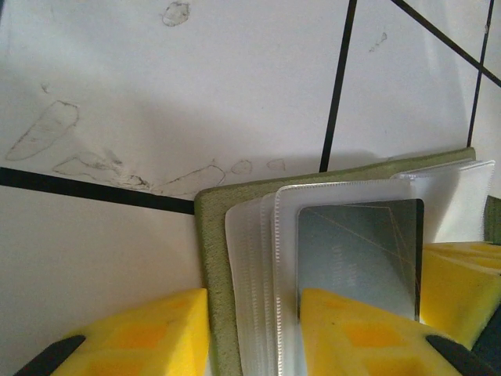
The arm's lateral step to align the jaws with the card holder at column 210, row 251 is 13 millimetres left.
